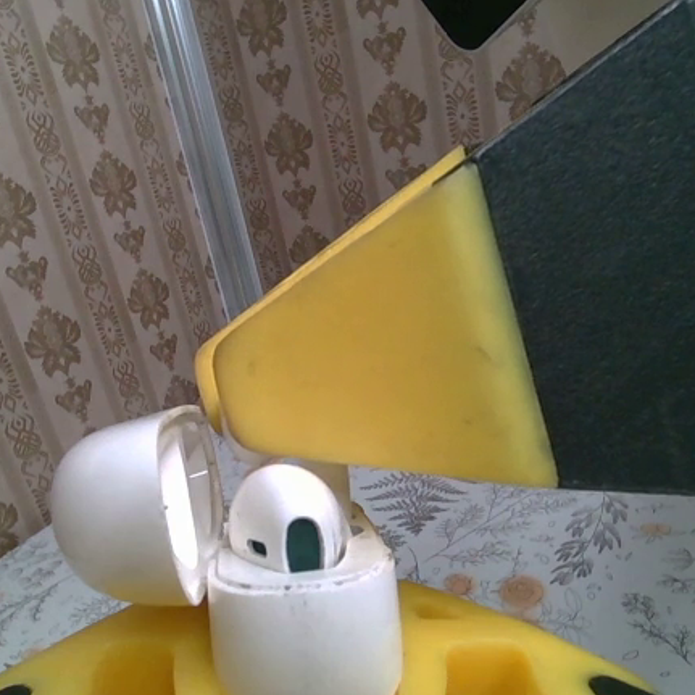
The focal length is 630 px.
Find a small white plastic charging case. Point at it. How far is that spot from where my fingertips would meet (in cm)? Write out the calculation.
Where the fingertips would meet: pixel (309, 611), depth ≈ 9.4 cm
Small white plastic charging case: pixel (136, 492), depth ≈ 6.7 cm
Forward = object depth − fingertip depth = 6.7 − 9.4 = -2.7 cm
Right of the fingertips ≈ -1.9 cm
Down from the fingertips ≈ -2.2 cm
Straight-line distance = √(forward² + right² + down²) = √((-2.7)² + (-1.9)² + (-2.2)²) = 4.0 cm
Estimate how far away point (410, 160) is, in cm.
68.0
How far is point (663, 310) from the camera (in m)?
0.07
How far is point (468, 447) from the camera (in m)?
0.07
